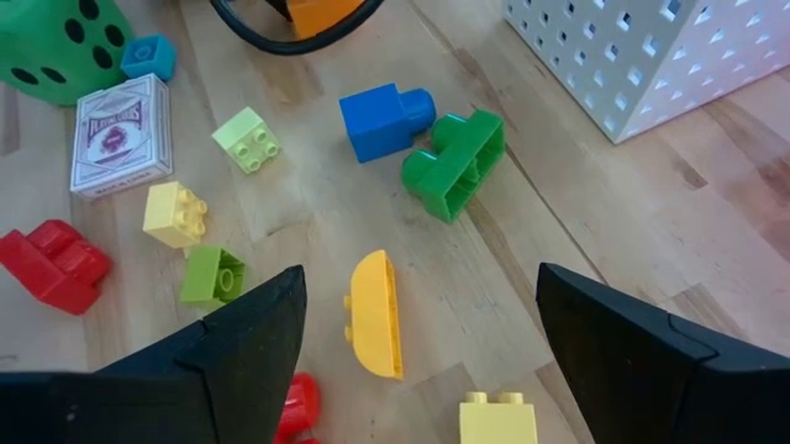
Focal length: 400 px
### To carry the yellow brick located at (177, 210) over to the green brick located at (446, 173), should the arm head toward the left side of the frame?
no

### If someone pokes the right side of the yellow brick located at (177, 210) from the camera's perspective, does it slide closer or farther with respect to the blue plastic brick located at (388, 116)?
farther

